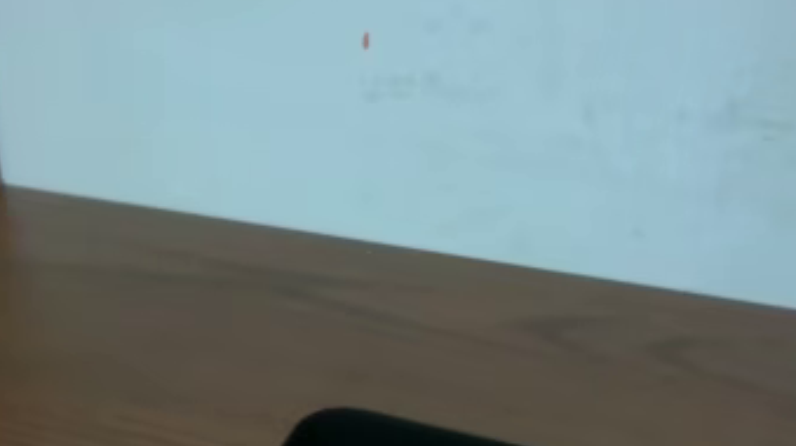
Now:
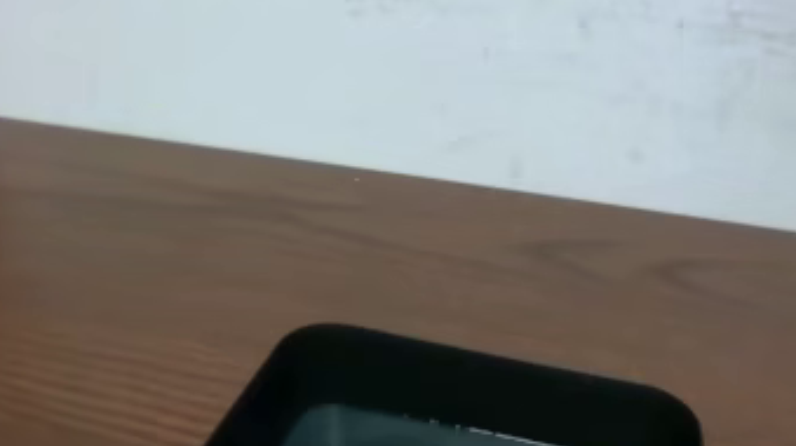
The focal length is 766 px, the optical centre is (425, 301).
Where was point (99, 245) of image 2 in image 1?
[122, 319]
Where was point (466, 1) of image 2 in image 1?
[475, 88]
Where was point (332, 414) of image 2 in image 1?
out of view
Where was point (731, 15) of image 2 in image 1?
[728, 105]
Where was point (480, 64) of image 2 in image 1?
[488, 147]
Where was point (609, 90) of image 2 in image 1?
[612, 172]
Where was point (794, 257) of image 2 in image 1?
[794, 335]
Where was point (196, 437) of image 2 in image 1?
out of view
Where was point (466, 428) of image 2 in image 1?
out of view
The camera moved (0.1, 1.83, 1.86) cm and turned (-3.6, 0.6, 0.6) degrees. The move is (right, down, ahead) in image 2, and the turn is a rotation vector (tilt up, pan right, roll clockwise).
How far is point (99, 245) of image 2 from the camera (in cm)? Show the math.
Same point in image 1: (122, 319)
Lens distortion: small
With the camera's turn undone = (122, 319) rotated by (3.6, -0.6, -0.6) degrees = (113, 274)
Disparity in y = 274 - 245 = 29 px
Pixels from centre = 274 - 301 = -27 px
Depth = (focal length * move down - pixels from centre * move ahead) / disparity = (766 * 1.83 - (-27) * 1.86) / 29 = (1401.78 - (-50.22)) / 29 = 1452 / 29 = 50.1 cm
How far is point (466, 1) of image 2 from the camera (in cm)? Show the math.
Same point in image 1: (475, 88)
Lens distortion: small
With the camera's turn undone = (475, 88) rotated by (3.6, -0.6, -0.6) degrees = (465, 35)
Disparity in y = 35 - 1 = 34 px
Pixels from centre = 35 - 301 = -266 px
Depth = (focal length * move down - pixels from centre * move ahead) / disparity = (766 * 1.83 - (-266) * 1.86) / 34 = (1401.78 - (-494.76)) / 34 = 1896.54 / 34 = 55.8 cm
